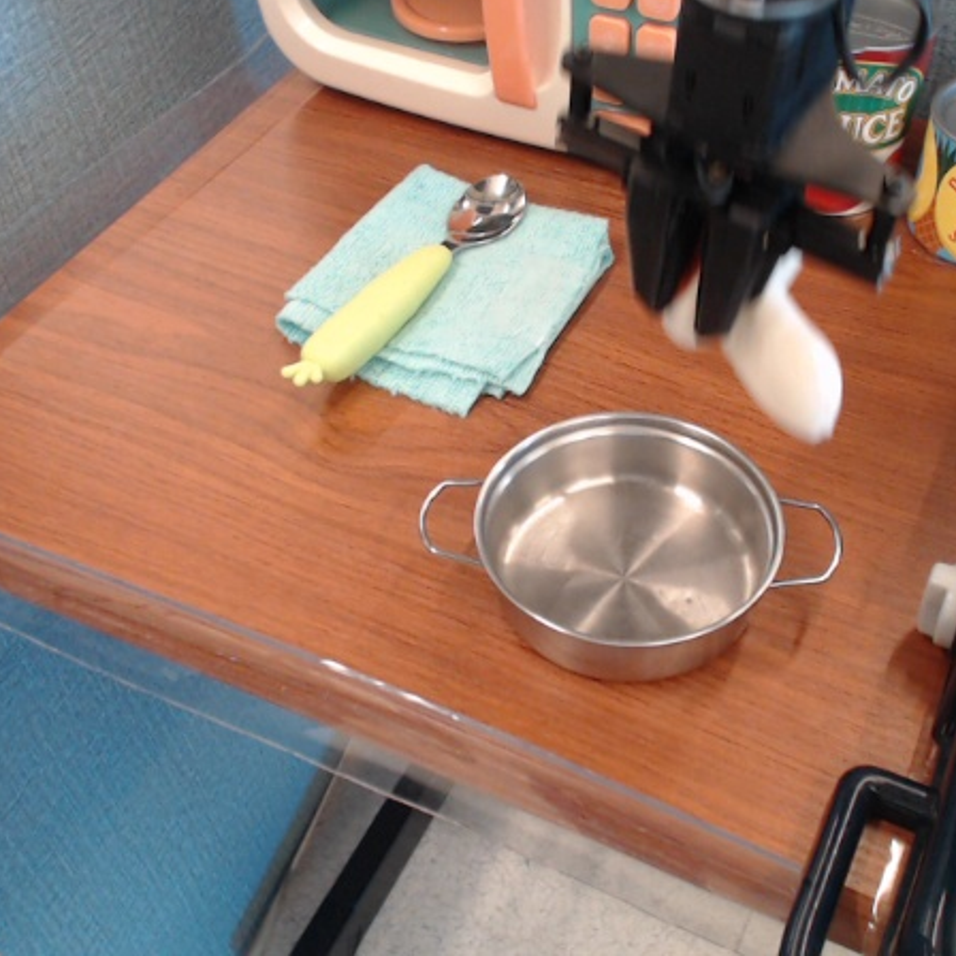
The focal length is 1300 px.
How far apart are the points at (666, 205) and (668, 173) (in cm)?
0.9
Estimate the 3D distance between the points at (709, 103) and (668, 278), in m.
0.068
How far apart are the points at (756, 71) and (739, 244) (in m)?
0.050
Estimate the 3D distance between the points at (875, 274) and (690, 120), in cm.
6.3
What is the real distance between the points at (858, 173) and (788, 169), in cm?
1.8
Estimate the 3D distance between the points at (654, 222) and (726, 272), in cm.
2.4
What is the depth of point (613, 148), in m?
0.362
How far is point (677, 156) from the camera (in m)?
0.356
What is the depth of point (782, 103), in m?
0.322
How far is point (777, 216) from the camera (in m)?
0.338
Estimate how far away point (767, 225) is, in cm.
33.7
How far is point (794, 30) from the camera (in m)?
0.306
